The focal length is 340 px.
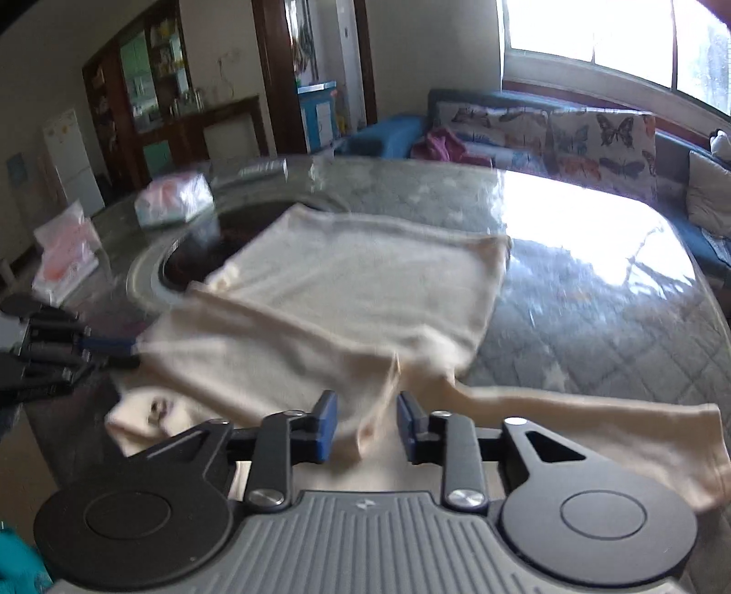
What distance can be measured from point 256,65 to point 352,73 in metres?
2.09

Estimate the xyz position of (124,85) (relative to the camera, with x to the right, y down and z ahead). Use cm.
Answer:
(-307.2, -295.9, 273.4)

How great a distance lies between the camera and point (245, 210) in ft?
1.64

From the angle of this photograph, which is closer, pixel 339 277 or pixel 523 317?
pixel 523 317

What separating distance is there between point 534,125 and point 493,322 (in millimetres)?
1677

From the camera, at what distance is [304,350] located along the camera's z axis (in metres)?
0.24

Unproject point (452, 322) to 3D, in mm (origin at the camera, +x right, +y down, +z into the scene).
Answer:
(67, 4, 257)

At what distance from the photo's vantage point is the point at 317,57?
3245 millimetres

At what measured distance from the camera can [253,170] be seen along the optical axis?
0.61 m

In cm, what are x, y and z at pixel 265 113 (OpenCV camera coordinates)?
(-77.1, -157.9, 221.6)

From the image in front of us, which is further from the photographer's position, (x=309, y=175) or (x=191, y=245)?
(x=309, y=175)

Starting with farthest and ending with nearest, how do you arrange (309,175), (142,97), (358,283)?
1. (142,97)
2. (309,175)
3. (358,283)

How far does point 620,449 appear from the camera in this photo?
161 mm

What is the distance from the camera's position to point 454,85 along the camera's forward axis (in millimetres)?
1595

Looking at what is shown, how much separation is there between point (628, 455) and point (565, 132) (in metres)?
1.77

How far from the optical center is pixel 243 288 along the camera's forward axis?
1.066ft

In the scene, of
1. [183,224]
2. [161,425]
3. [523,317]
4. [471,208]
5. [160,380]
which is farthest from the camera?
[183,224]

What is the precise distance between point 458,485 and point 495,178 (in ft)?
1.82

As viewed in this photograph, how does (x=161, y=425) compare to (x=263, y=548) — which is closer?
(x=263, y=548)

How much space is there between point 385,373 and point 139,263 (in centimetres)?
41.8

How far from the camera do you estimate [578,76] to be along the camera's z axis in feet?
5.23

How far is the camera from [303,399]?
0.699 ft

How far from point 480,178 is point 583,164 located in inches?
52.78
